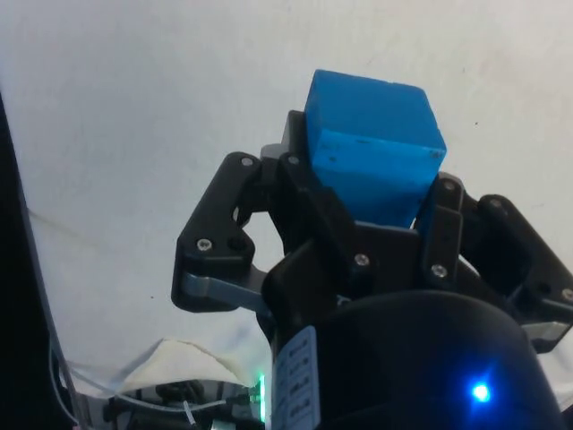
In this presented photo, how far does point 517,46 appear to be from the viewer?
1.508 ft

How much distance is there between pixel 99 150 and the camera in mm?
513

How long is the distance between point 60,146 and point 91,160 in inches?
1.17

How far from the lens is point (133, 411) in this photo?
0.816 metres

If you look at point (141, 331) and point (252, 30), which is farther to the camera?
point (141, 331)

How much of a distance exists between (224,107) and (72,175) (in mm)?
169

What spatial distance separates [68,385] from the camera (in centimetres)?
79.2

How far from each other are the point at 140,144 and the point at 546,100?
1.230ft

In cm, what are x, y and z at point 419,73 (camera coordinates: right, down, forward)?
(11.3, -13.0, 47.2)

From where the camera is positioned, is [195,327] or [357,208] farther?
[195,327]

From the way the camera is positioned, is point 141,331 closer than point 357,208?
No

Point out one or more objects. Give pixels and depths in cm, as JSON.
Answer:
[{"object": "blue cube", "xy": [372, 148], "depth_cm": 17.6}]

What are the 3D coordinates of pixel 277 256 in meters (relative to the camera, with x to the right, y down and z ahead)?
(-0.013, 0.037, 0.625)

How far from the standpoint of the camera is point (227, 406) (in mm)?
820

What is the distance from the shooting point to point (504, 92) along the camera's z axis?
1.608ft

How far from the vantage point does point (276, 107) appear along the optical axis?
48.9 centimetres

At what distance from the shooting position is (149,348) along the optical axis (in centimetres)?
74.0

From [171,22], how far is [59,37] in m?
0.090
